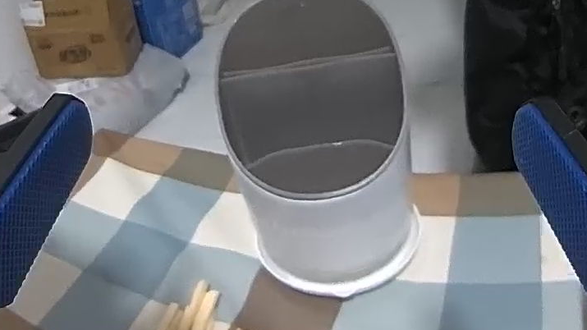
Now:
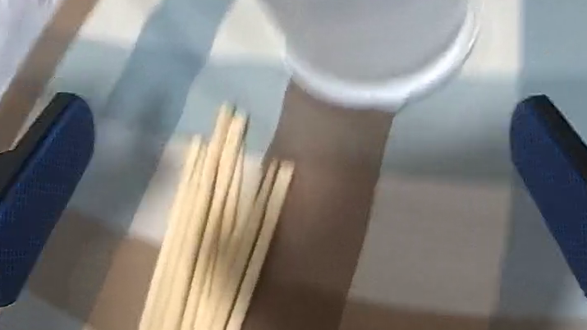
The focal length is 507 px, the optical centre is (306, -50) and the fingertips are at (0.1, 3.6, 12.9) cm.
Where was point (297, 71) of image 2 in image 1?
[265, 264]
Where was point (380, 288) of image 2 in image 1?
out of view
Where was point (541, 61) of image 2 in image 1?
[466, 274]
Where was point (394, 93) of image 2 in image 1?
[344, 287]
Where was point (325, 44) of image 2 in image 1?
[292, 245]
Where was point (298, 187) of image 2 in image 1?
out of view
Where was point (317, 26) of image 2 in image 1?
[287, 231]
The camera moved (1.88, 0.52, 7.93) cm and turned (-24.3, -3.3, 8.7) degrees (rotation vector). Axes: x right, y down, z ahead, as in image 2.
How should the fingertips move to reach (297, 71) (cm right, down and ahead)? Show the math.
In image 1: (265, 264)
Lens distortion: too large to triangulate
Depth ≈ 27.2 cm
Right of the camera = (x − centre x) × depth / focal length = (297 − 306) × 27.2 / 507 = -0.5 cm
Down from the camera = (y − centre y) × depth / focal length = (71 − (-50)) × 27.2 / 507 = 6.5 cm
Offset = (right, down, depth) − fingertips = (-0.5, 6.5, 27.2) − (0.1, 3.6, 12.9) = (-0.6, 2.9, 14.3) cm
Would the fingertips close on that exact spot? no
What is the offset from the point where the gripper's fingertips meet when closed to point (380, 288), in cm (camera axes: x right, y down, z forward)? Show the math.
In image 1: out of view, so can't triangulate
Depth ≈ 18.4 cm
Right of the camera ≈ 3.2 cm
Down from the camera ≈ 14.7 cm
Offset = (right, down, depth) − fingertips = (3.2, 14.7, 18.4) − (0.1, 3.6, 12.9) = (3.1, 11.1, 5.5) cm
Would the fingertips close on that exact spot? no
